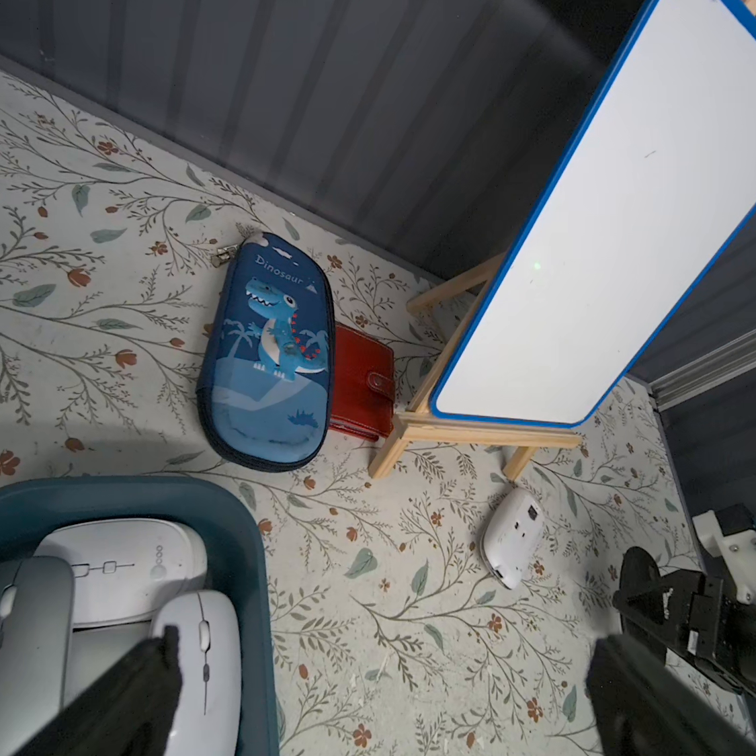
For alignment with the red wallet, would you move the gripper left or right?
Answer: left
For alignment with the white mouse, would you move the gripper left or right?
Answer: right
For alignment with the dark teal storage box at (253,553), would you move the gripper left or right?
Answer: left
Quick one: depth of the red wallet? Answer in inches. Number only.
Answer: 17.5
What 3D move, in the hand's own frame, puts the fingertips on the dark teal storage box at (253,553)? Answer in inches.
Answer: left: 3.1, down: 4.7, forward: 5.9
